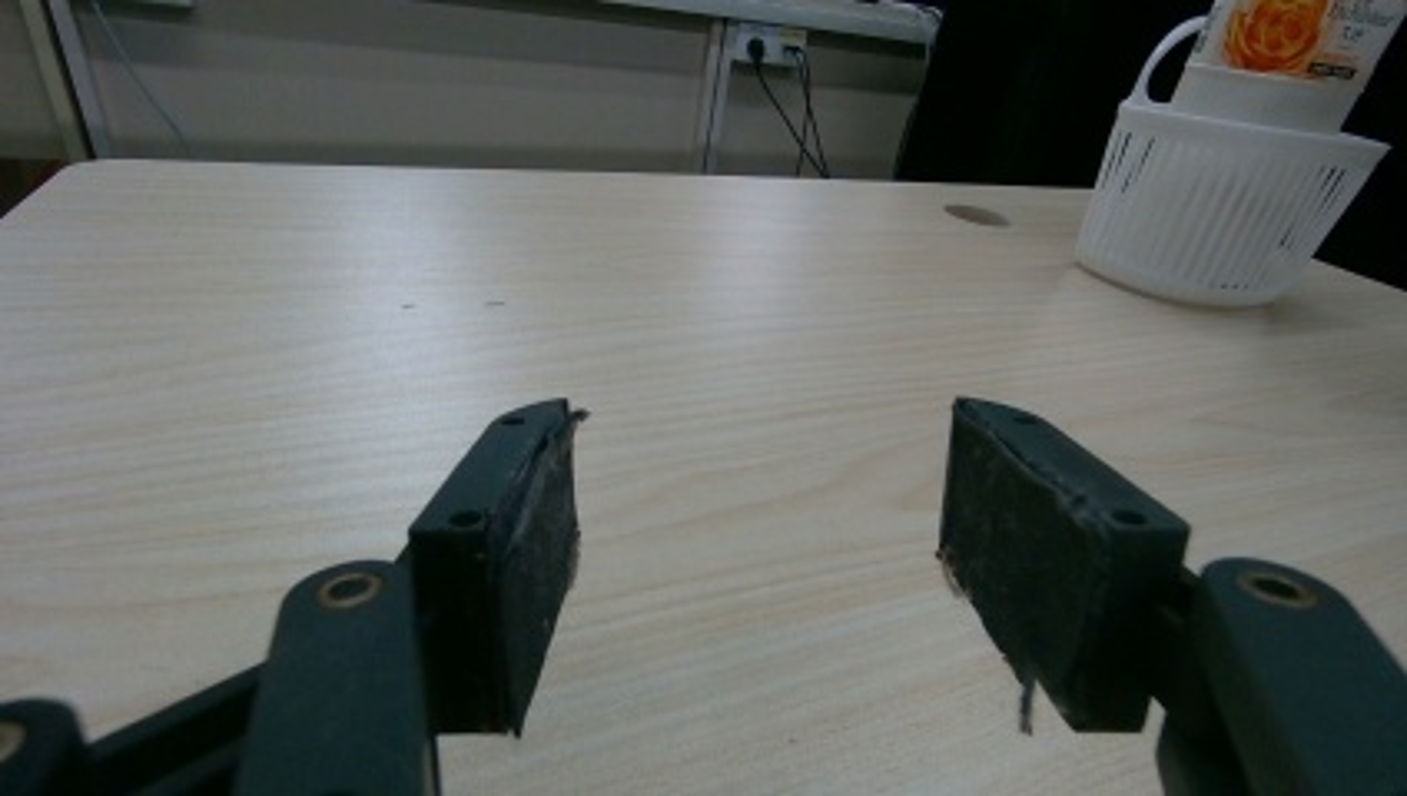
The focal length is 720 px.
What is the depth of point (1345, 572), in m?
0.227
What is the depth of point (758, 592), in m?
0.180
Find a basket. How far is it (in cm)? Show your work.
Position in the image: (1222, 194)
Endpoints: (1115, 126), (1308, 255)
Apparent size = sqrt((1308 - 1115)^2 + (255 - 126)^2) = 232 px
Physical size: about 12.6 cm
Distance = focal length * physical size / apparent size = 720 * 12.6 / 232 = 39.1 cm
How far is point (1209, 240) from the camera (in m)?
0.391
